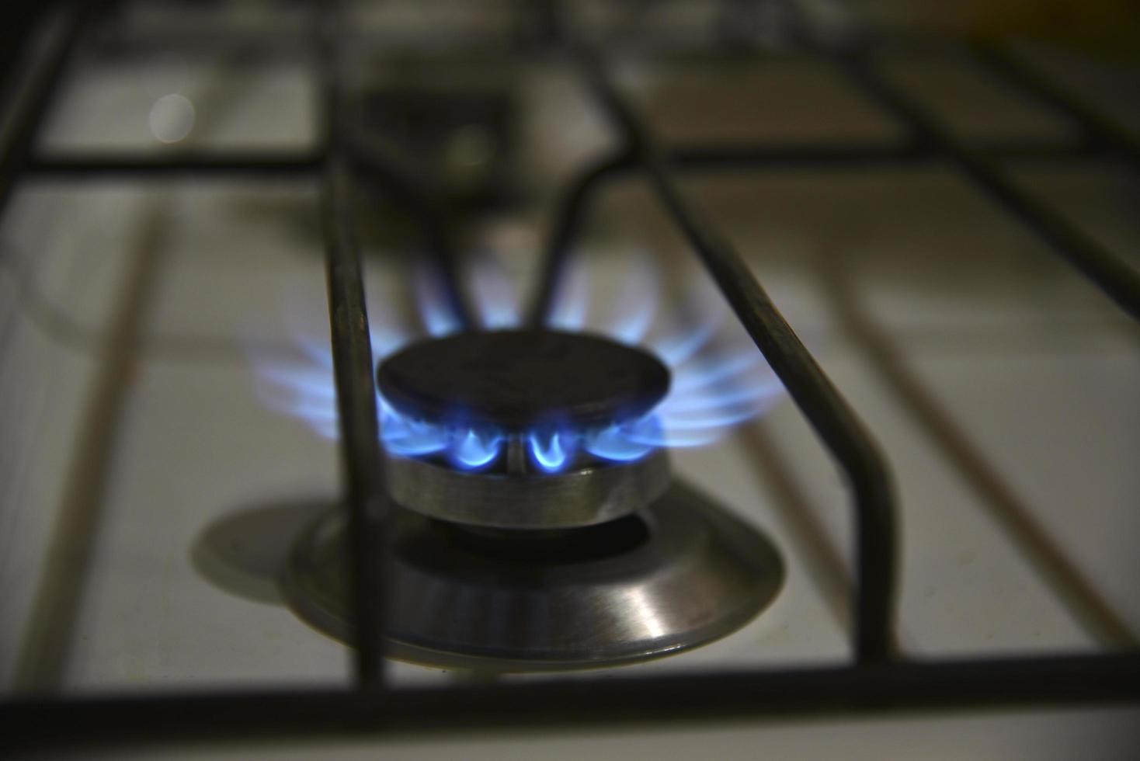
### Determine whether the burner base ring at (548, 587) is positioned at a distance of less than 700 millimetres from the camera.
yes

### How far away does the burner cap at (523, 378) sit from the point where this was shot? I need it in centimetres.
36.5 centimetres

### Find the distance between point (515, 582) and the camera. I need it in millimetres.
351 millimetres

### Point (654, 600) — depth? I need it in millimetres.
351 millimetres

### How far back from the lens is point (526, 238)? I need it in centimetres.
53.5 centimetres

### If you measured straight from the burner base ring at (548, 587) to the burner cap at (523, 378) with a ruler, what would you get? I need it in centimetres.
4.1 centimetres

